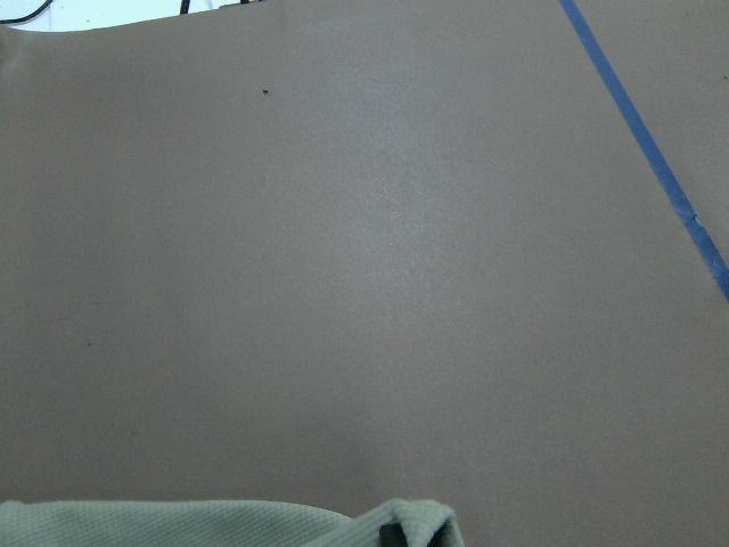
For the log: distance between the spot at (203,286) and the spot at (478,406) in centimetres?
approximately 15.0 cm
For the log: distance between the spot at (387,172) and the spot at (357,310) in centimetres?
approximately 8.6 cm
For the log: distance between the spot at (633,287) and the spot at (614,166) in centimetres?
approximately 7.7 cm
